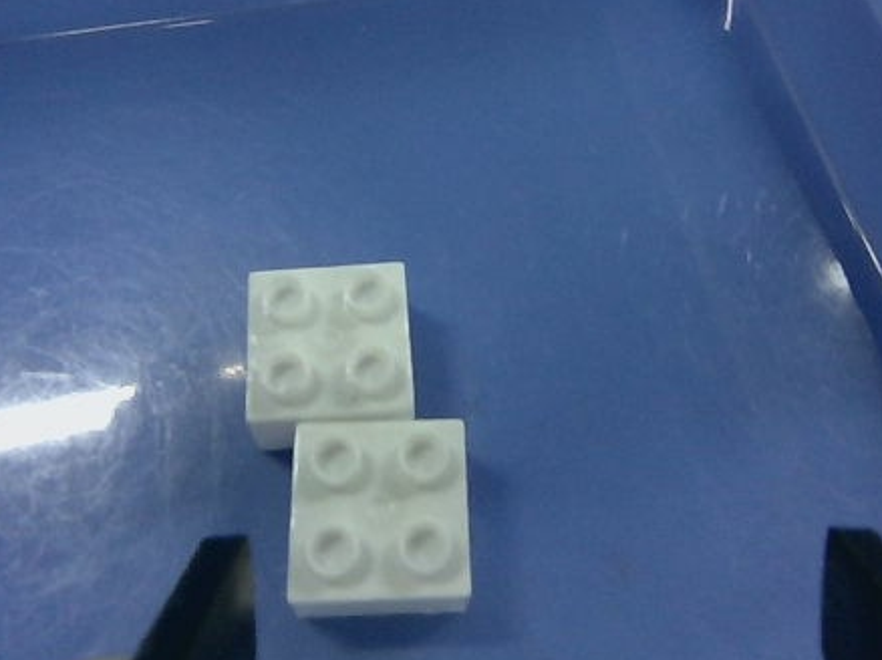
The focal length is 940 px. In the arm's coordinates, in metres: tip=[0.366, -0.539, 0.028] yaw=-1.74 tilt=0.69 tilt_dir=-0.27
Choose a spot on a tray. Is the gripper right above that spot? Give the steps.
Tray: at (752, 292)
Going straight down, the gripper lands at: (514, 587)
Offset right in the image ~ 0.058 m
Offset up in the image ~ 0.064 m
Image right, in the arm's axes = (cos(yaw), sin(yaw)) = (cos(-1.74), sin(-1.74)) = (-0.168, -0.986)
Image up, in the arm's axes = (-sin(yaw), cos(yaw)) = (0.986, -0.168)
Move = offset right * image right + offset up * image up = 0.058 * (-0.168, -0.986) + 0.064 * (0.986, -0.168) = (0.053, -0.068) m
Target = tip + move = (0.366, -0.539) + (0.053, -0.068) = (0.419, -0.607) m
Length of the move = sqrt(0.053**2 + (-0.068)**2) = 0.086 m
Lined up (within 0.02 m)? 0.086 >= 0.02, so no
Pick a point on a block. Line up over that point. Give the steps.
Block: at (381, 487)
Going straight down, the gripper lands at: (514, 587)
Offset right in the image ~ -0.026 m
Offset up in the image ~ 0.014 m
Image right, in the arm's axes = (cos(yaw), sin(yaw)) = (cos(-1.74), sin(-1.74)) = (-0.168, -0.986)
Image up, in the arm's axes = (-sin(yaw), cos(yaw)) = (0.986, -0.168)
Move = offset right * image right + offset up * image up = -0.026 * (-0.168, -0.986) + 0.014 * (0.986, -0.168) = (0.018, 0.023) m
Target = tip + move = (0.366, -0.539) + (0.018, 0.023) = (0.384, -0.516) m
Length of the move = sqrt(0.018**2 + 0.023**2) = 0.029 m
Lined up before the move (within 0.02 m)? 0.029 >= 0.02, so no
